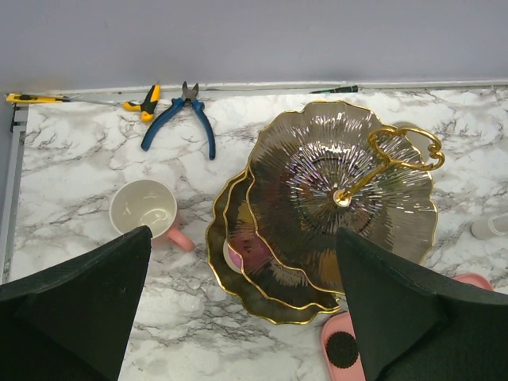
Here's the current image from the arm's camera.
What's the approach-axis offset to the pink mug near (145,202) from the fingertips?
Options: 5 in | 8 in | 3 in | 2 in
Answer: 8 in
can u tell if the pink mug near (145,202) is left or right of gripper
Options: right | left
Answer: left
